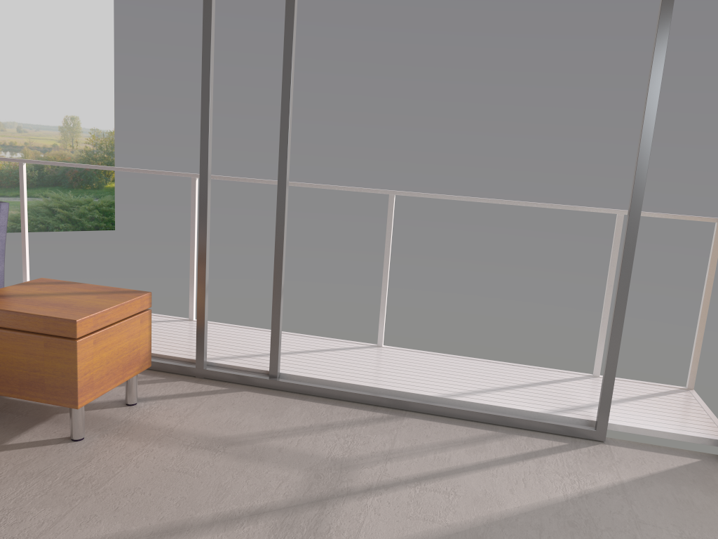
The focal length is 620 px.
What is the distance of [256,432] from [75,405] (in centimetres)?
79

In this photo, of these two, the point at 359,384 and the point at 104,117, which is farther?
the point at 104,117

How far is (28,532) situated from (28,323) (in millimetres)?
866

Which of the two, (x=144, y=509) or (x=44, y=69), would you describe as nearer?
(x=144, y=509)

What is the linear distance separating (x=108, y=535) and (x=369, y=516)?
0.91 metres

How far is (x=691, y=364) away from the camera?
3619 millimetres

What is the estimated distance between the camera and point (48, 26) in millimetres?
20660

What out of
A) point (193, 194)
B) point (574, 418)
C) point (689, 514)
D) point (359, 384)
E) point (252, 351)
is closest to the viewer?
point (689, 514)

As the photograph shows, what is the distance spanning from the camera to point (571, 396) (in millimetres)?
3416

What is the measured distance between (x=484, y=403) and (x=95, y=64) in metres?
22.4

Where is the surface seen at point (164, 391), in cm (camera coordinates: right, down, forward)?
(-103, 64, 329)

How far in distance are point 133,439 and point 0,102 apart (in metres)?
21.4

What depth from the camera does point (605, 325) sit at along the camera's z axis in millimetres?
3689

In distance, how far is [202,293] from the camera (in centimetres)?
339

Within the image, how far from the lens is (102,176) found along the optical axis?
22624 millimetres

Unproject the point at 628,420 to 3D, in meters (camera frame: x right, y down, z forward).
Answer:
(1.36, 0.76, 3.14)

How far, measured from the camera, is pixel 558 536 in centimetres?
226

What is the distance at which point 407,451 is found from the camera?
2.81 metres

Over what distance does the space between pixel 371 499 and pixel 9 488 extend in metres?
1.36

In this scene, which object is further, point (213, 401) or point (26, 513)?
point (213, 401)

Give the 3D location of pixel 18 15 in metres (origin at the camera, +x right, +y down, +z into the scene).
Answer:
(-11.00, -8.22, 20.10)

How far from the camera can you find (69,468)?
2476 millimetres

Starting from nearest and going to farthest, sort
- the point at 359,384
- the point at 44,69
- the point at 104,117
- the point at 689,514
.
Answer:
the point at 689,514 → the point at 359,384 → the point at 44,69 → the point at 104,117
